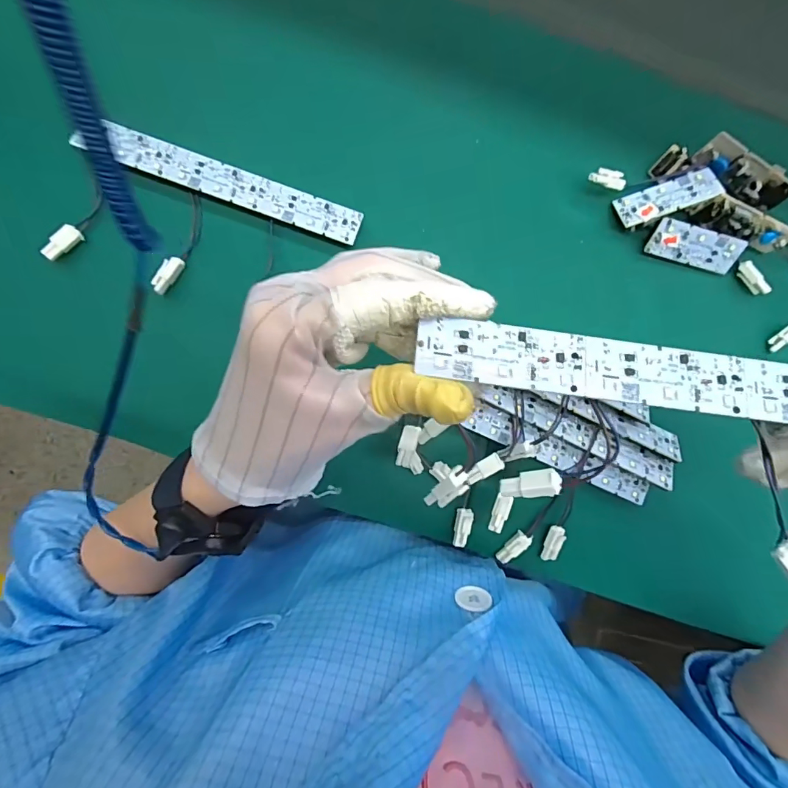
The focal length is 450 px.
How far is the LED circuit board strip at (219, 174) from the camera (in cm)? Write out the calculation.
Opposite edges: (109, 141), (358, 232)
Physical size ~ 17.8 cm
Apparent size = sqrt((358 - 109)**2 + (232 - 141)**2) = 265 px
Depth = focal length * physical size / apparent size = 450 * 17.8 / 265 = 30.2 cm
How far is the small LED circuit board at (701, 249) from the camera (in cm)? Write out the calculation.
Opposite edges: (650, 235), (737, 261)
Physical size ~ 6.3 cm
Apparent size = sqrt((737 - 650)**2 + (261 - 235)**2) = 91 px
Depth = focal length * physical size / apparent size = 450 * 6.3 / 91 = 31.2 cm
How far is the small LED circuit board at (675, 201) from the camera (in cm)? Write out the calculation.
Opposite edges: (617, 217), (718, 179)
Physical size ~ 7.4 cm
Apparent size = sqrt((718 - 617)**2 + (217 - 179)**2) = 108 px
Depth = focal length * physical size / apparent size = 450 * 7.4 / 108 = 30.8 cm
